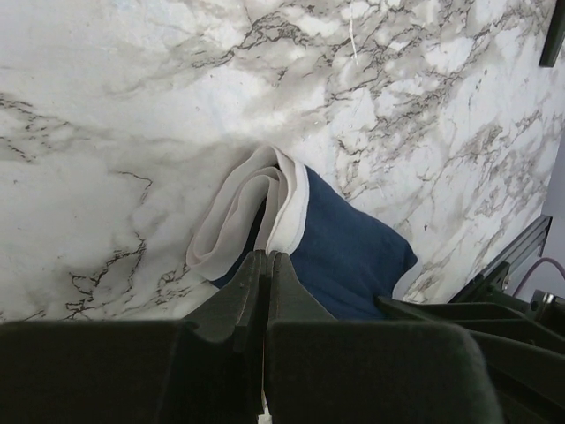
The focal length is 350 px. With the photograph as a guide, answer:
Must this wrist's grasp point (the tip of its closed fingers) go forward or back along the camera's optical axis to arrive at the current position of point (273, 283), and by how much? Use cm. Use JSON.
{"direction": "back", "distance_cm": 4.6}

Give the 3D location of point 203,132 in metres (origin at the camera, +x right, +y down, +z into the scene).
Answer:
(-0.036, -0.037, 0.154)

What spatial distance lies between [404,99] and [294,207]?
152 mm

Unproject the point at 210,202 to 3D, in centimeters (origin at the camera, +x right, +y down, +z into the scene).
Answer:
(-3.6, -0.7, 16.7)

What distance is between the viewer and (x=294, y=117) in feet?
0.610

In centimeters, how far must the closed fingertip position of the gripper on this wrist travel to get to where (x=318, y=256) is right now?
4.2

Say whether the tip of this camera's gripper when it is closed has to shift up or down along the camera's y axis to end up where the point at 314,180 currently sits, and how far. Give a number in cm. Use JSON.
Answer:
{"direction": "up", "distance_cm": 3.8}

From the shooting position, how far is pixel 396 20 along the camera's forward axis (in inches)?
8.62

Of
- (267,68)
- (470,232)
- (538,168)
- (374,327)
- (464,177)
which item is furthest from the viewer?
(538,168)

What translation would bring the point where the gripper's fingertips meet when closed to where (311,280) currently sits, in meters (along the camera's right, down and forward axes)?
(0.020, 0.015, 0.033)

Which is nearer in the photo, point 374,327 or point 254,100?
point 374,327

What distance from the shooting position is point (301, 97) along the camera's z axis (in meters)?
0.185

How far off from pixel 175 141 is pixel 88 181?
0.037m

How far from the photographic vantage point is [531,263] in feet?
2.278

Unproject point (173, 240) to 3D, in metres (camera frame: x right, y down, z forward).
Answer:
(-0.052, 0.011, 0.159)

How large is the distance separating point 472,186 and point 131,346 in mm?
420

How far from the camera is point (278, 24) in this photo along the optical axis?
16.3 centimetres

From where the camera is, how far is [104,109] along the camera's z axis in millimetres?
125

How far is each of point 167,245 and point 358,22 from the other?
6.37 inches

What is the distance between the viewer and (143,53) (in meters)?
0.128

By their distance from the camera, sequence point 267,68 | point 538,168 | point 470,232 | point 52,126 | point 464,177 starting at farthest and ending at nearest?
point 538,168
point 470,232
point 464,177
point 267,68
point 52,126

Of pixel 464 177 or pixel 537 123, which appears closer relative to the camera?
pixel 464 177

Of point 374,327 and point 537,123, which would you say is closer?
point 374,327

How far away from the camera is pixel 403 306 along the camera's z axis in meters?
0.203

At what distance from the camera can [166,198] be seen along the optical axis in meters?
0.151

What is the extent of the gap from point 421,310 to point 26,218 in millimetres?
203

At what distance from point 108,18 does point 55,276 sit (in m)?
0.096
